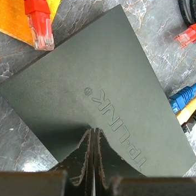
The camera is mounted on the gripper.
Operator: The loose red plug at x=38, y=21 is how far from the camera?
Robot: Approx. 12.7 cm.
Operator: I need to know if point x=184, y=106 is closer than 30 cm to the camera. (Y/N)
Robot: Y.
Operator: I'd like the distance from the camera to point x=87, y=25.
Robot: Approx. 14.7 cm.
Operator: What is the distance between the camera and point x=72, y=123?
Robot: Approx. 14.6 cm.
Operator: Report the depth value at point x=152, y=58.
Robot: Approx. 19.9 cm.
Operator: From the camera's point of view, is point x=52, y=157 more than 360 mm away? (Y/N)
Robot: N.
